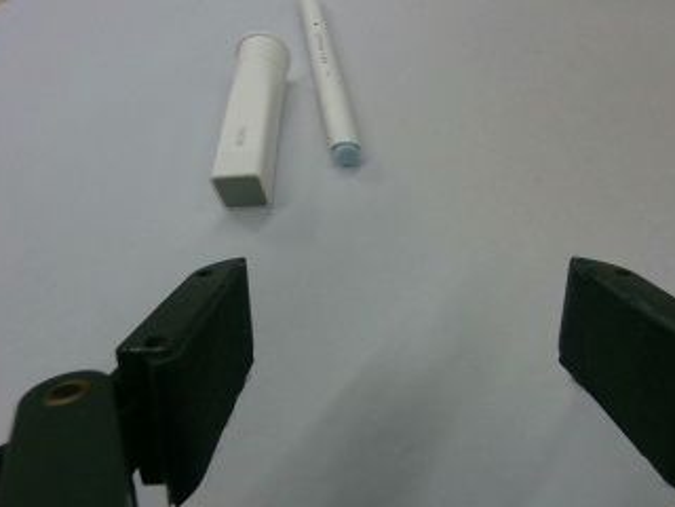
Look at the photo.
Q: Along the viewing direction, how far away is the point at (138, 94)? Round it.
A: From where the picture was taken, the point at (138, 94) is about 10 inches away.
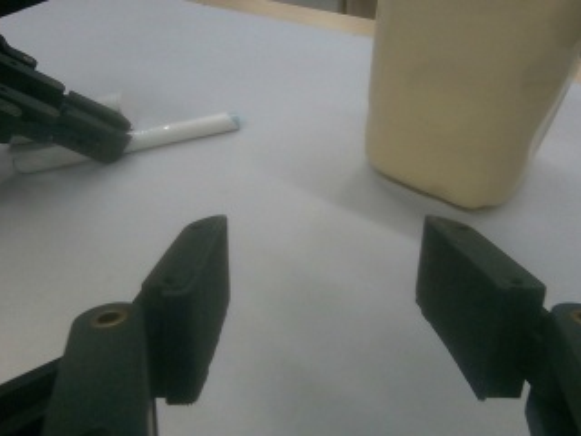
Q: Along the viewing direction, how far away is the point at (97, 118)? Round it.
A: From where the picture was taken, the point at (97, 118) is about 10 inches away.
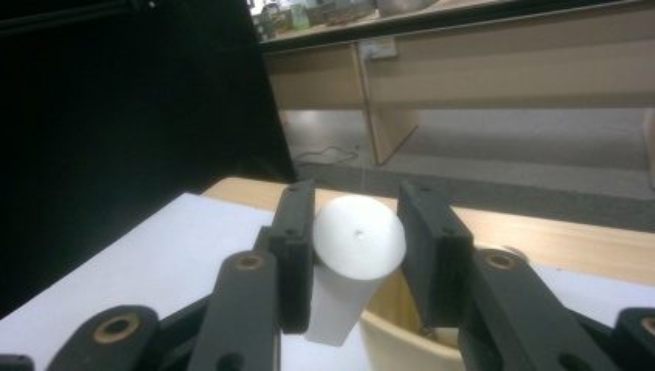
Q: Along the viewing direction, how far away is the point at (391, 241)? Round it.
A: From where the picture was taken, the point at (391, 241) is about 3 inches away.
